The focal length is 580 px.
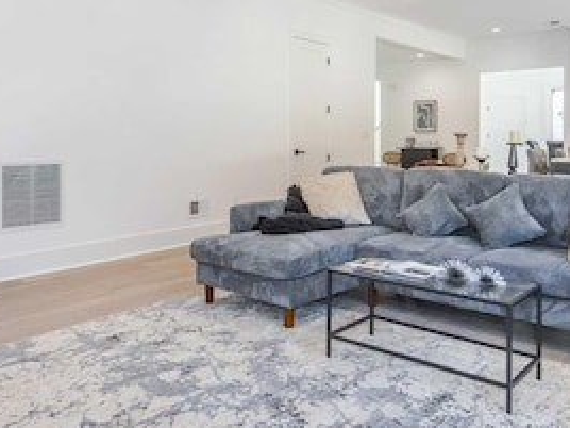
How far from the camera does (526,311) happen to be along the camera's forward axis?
137 inches

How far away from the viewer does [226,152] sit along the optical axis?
632cm

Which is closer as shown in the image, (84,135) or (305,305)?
(305,305)

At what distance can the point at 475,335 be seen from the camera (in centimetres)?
349

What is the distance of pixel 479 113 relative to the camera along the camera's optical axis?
11.1 m

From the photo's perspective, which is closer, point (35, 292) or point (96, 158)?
point (35, 292)

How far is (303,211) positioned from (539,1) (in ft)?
17.8

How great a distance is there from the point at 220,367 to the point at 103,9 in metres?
3.45

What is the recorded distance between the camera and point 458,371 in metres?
2.91

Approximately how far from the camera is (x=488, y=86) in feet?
36.8

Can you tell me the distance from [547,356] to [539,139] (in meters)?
9.15

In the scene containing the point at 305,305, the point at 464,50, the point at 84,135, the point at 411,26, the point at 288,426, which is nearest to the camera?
the point at 288,426

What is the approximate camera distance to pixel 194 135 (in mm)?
5949

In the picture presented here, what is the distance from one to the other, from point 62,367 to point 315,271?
1.53 metres

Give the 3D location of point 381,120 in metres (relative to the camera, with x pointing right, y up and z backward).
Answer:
(2.07, 2.05, -12.38)

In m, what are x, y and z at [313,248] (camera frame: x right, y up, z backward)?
(0.18, -0.19, -3.75)

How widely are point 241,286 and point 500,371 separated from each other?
159cm

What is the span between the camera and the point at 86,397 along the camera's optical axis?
2732 millimetres

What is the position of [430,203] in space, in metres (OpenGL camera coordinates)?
(1.04, 0.10, -4.22)

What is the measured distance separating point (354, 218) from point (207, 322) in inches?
57.0

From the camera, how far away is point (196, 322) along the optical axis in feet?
12.2

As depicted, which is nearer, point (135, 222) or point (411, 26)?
point (135, 222)

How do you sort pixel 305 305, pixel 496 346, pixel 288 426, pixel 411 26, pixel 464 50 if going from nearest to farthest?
pixel 288 426 → pixel 496 346 → pixel 305 305 → pixel 411 26 → pixel 464 50
